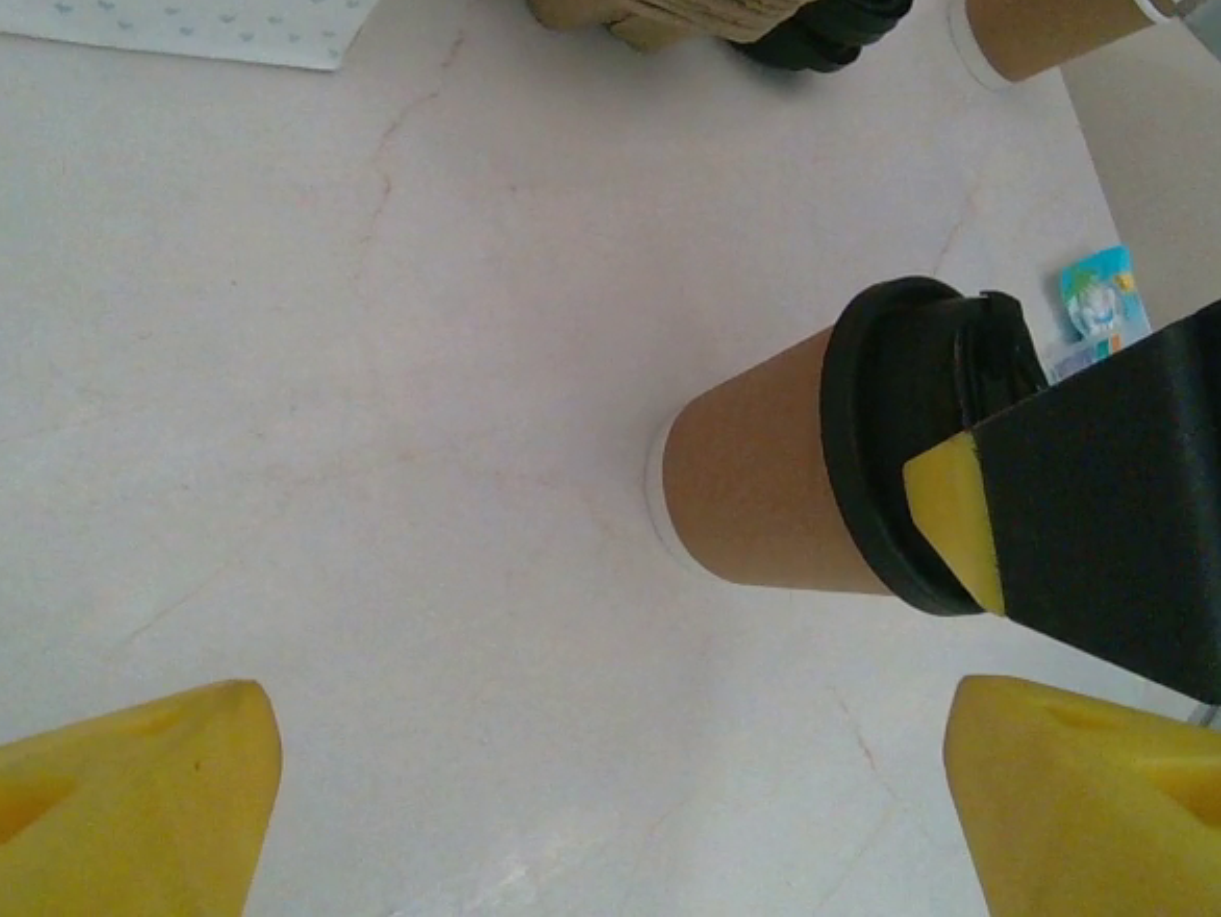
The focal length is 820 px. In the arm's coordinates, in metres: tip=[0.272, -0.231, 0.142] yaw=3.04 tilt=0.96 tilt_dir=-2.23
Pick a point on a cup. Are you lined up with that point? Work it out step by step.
Cup: at (774, 474)
Spot straight below the gripper: (282, 705)
Offset right in the picture ≈ 0.104 m
Offset up in the picture ≈ 0.058 m
Picture right, in the arm's axes = (cos(yaw), sin(yaw)) = (cos(3.04), sin(3.04)) = (-0.995, 0.101)
Picture up, in the arm's axes = (-sin(yaw), cos(yaw)) = (-0.101, -0.995)
Move = offset right × picture right + offset up × picture up = 0.104 × (-0.995, 0.101) + 0.058 × (-0.101, -0.995) = (-0.109, -0.047) m
New position = tip + move = (0.272, -0.231) + (-0.109, -0.047) = (0.163, -0.278) m
Distance to move = √((-0.109)² + (-0.047)²) = 0.119 m
Lined up (within 0.02 m)? 0.119 ≥ 0.02, so no
